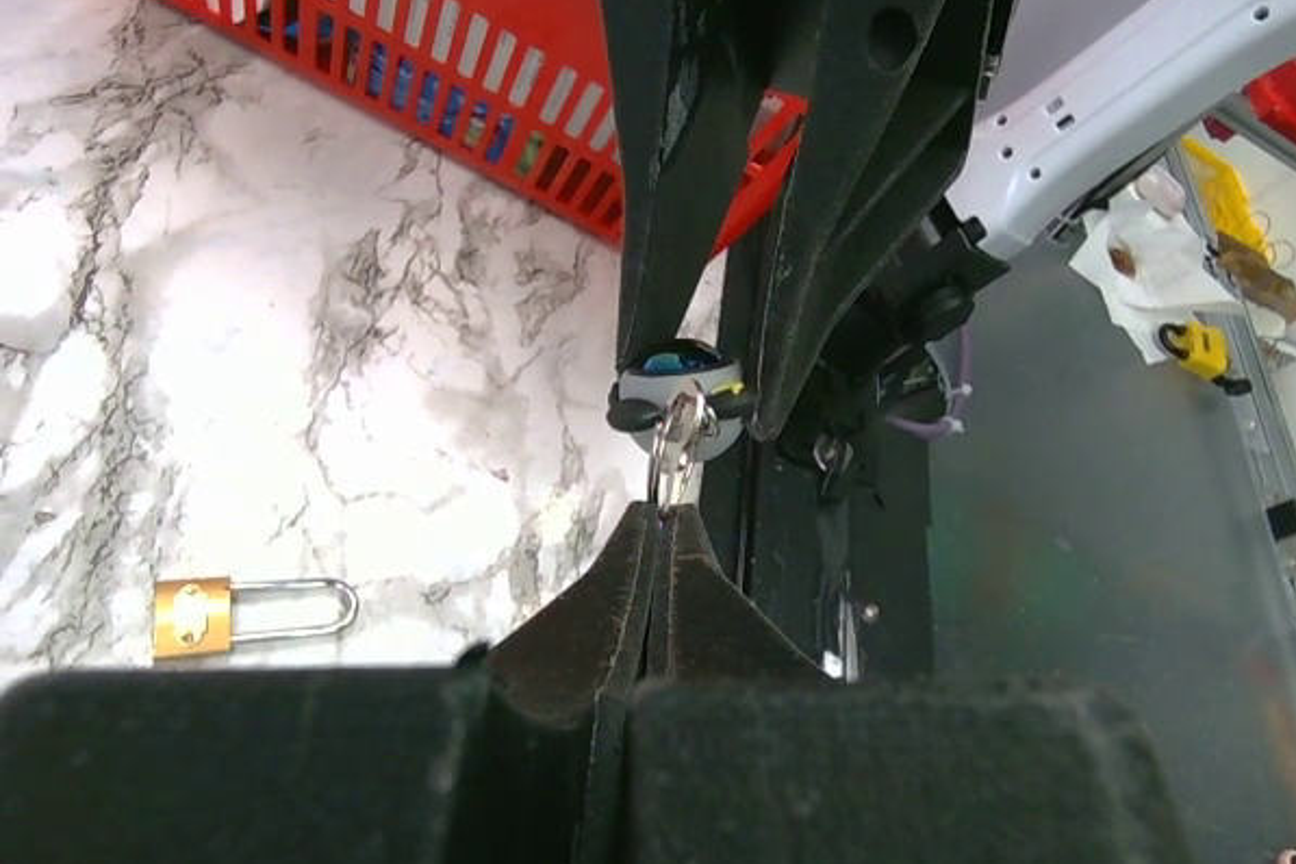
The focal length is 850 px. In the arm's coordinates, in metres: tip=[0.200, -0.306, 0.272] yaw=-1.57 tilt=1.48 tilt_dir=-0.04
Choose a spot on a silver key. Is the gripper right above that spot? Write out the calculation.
Silver key: pixel (678, 463)
Going straight down, the gripper lands at: (409, 782)
Error right in the picture ≈ 0.000 m
Error up in the picture ≈ 0.010 m
Picture right, in the arm's axes = (cos(yaw), sin(yaw)) = (cos(-1.57), sin(-1.57)) = (0.001, -1.000)
Picture up, in the arm's axes = (-sin(yaw), cos(yaw)) = (1.000, 0.001)
Move = error right * picture right + error up * picture up = 0.000 * (0.001, -1.000) + 0.010 * (1.000, 0.001) = (0.010, 0.000) m
Goal = tip + move = (0.200, -0.306) + (0.010, 0.000) = (0.210, -0.306) m
Length of the move = sqrt(0.010^2 + 0.000^2) = 0.010 m
Lined up (within 0.02 m)? 0.010 < 0.02, so yes
